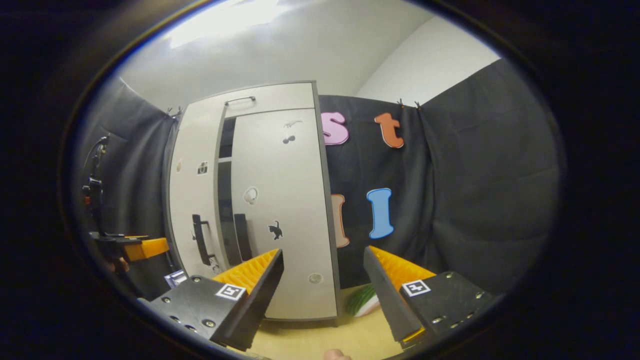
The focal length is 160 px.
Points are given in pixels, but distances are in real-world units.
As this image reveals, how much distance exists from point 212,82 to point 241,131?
6.497 feet

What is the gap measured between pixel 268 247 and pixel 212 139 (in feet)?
1.356

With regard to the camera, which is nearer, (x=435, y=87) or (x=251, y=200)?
(x=251, y=200)

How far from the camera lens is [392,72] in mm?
1256

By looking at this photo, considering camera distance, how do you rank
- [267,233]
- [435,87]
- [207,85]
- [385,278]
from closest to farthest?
1. [385,278]
2. [267,233]
3. [435,87]
4. [207,85]

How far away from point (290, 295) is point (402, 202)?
0.816m

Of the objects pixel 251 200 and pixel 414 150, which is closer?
pixel 251 200

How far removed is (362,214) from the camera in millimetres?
850

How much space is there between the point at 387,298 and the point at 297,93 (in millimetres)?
626

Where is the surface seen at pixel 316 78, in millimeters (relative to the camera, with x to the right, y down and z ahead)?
(-63, -1609, 1723)

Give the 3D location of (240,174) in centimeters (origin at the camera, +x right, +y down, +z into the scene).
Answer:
(-22.7, -2.9, 41.3)

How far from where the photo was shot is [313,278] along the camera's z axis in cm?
39.2

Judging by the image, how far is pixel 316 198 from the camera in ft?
1.411

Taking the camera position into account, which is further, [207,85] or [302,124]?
[207,85]

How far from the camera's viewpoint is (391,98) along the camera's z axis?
1.378m

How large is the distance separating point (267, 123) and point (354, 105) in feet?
2.470

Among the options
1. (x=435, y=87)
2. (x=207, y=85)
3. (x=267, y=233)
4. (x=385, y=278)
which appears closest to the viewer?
(x=385, y=278)

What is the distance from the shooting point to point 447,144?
30.16 inches

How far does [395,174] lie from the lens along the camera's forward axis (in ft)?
2.938

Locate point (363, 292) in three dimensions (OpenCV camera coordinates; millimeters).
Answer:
(220, 641, 636)

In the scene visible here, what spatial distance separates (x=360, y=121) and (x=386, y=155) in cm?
29.7

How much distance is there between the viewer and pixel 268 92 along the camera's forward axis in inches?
18.60

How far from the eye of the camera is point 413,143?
3.052 feet
